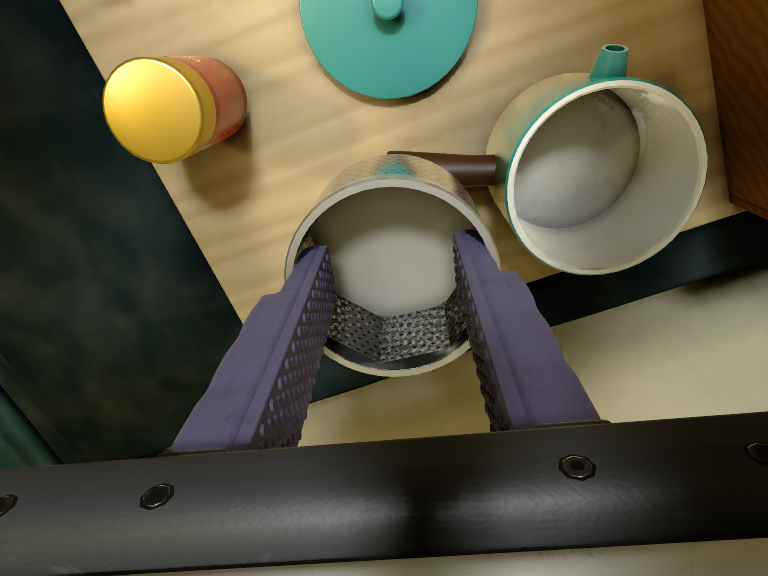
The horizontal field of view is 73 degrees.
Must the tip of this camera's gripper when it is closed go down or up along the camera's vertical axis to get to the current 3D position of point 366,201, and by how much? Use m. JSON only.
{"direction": "up", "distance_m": 0.029}

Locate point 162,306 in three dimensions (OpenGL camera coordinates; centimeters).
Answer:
(-15.1, -1.3, -35.3)

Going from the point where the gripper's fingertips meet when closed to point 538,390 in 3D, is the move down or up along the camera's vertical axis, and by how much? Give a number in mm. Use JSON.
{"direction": "down", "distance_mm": 29}

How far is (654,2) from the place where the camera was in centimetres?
26.3

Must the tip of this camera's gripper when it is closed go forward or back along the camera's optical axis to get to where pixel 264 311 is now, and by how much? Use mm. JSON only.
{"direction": "back", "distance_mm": 56}

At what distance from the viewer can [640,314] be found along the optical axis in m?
0.401

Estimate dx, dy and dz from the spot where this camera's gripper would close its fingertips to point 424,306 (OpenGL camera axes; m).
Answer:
(0.016, -0.018, -0.040)

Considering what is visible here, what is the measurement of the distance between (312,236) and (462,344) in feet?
0.282

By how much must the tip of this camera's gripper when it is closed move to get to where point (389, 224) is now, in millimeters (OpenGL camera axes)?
(-1, 20, -24)

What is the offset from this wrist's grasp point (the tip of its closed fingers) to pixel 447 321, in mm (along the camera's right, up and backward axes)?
(24, -23, -19)

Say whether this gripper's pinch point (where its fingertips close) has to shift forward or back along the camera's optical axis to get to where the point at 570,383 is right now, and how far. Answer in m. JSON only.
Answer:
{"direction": "back", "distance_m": 0.105}

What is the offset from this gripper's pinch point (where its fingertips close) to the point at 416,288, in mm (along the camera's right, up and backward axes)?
(12, -9, -36)

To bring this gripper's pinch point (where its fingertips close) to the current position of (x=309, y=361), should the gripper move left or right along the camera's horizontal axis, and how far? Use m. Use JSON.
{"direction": "left", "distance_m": 0.026}

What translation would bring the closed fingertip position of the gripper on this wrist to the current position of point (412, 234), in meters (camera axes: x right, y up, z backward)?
(0.009, 0.015, -0.026)

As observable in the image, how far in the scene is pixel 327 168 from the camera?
303 mm

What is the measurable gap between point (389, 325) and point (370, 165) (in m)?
0.076

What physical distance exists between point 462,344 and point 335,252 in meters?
0.076

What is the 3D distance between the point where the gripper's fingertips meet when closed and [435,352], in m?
0.039

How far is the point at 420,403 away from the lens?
0.407 metres

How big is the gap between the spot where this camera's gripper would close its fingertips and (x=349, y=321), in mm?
36
